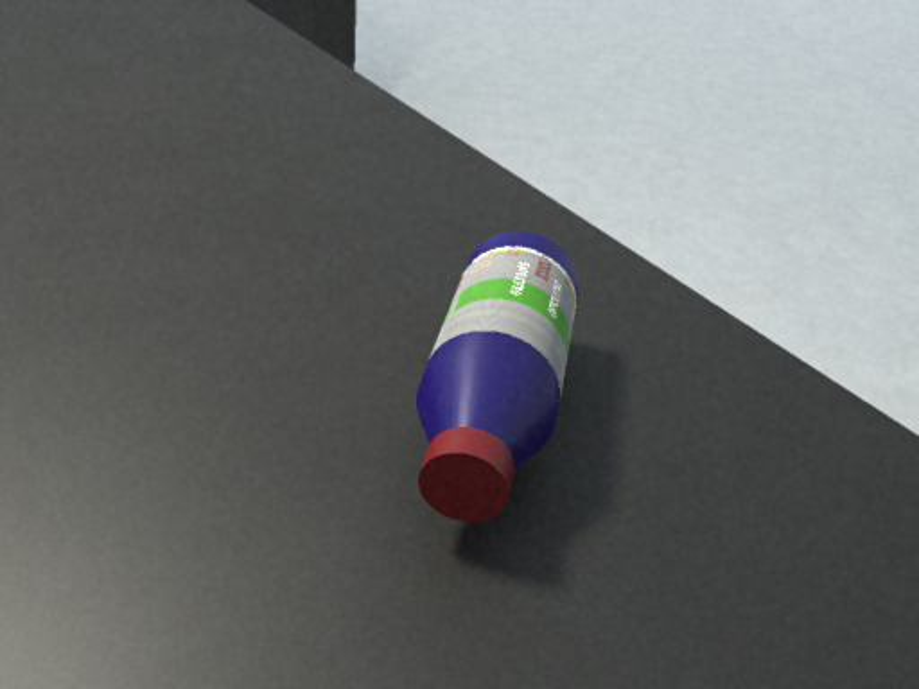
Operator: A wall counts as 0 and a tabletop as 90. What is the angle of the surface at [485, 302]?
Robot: 70 deg
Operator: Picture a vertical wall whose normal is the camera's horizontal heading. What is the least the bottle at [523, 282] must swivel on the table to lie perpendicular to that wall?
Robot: 8 deg
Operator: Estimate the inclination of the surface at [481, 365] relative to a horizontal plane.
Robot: 26 deg
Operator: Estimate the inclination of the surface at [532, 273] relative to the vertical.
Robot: 77 deg
